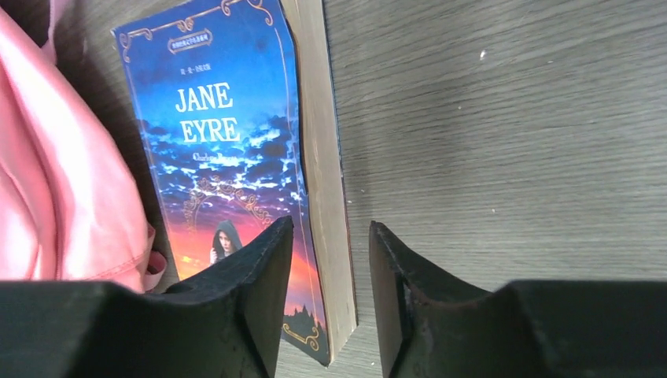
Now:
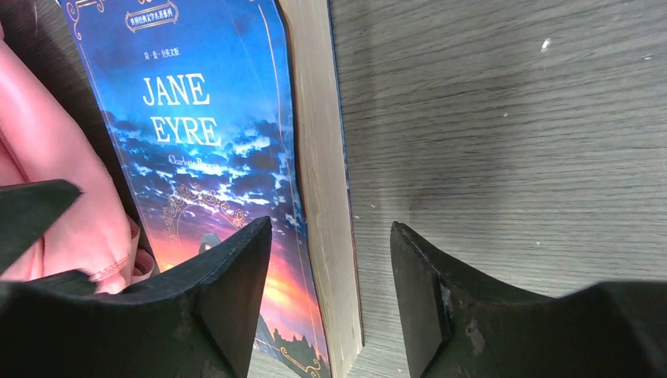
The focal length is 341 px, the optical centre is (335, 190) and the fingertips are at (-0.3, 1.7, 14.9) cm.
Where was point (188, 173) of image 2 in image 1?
[209, 167]
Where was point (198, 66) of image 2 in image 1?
[225, 77]
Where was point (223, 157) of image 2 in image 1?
[241, 149]
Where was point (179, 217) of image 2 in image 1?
[198, 209]
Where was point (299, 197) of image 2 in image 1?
[302, 175]
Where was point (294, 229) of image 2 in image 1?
[297, 204]
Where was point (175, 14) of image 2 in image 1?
[210, 38]
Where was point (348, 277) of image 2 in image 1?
[342, 251]
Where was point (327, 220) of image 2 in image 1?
[325, 198]
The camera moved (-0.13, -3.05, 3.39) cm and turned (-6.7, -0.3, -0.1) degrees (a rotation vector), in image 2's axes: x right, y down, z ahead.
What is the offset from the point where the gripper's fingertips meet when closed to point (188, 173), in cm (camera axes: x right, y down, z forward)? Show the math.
Match in image 1: (209, 167)
Lens distortion: small
Corrected for the turn = (209, 167) rotated by (6.7, 0.3, 0.1) degrees = (209, 126)
Disparity in y = 126 − 173 = -47 px
Pixels from centre = 126 − 190 = -64 px
Depth = (focal length × move down − pixels from centre × move ahead) / disparity = (341 × (-3.05) − (-64) × 3.39) / (-47) = (-1040.05 − (-216.96)) / (-47) = -823.09 / (-47) = 17.5 cm
Right of the camera = (x − centre x) × depth / focal length = (188 − 335) × 17.5 / 341 = -7.5 cm
Down from the camera = (y − centre y) × depth / focal length = (173 − 190) × 17.5 / 341 = -0.9 cm
Offset = (right, down, depth) − fingertips = (-7.5, -0.9, 17.5) − (-0.3, 1.7, 14.9) = (-7.2, -2.6, 2.6) cm
Between the fingers? no
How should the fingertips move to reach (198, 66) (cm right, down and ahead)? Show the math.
Match in image 1: (225, 77)
Lens distortion: small
Corrected for the turn = (225, 77) rotated by (6.7, 0.3, 0.1) degrees = (222, 31)
Disparity in y = 31 − 66 = -35 px
Pixels from centre = 31 − 190 = -159 px
Depth = (focal length × move down − pixels from centre × move ahead) / disparity = (341 × (-3.05) − (-159) × 3.39) / (-35) = (-1040.05 − (-539.01)) / (-35) = -501.04 / (-35) = 14.3 cm
Right of the camera = (x − centre x) × depth / focal length = (198 − 335) × 14.3 / 341 = -5.7 cm
Down from the camera = (y − centre y) × depth / focal length = (66 − 190) × 14.3 / 341 = -5.2 cm
Offset = (right, down, depth) − fingertips = (-5.7, -5.2, 14.3) − (-0.3, 1.7, 14.9) = (-5.4, -6.9, -0.6) cm
Between the fingers? no
